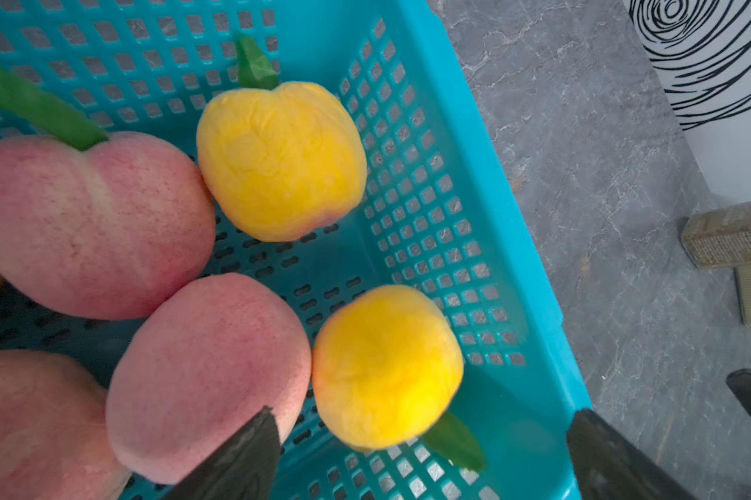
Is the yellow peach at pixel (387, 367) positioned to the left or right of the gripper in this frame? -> left
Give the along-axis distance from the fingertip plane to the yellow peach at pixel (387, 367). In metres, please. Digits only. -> 0.036
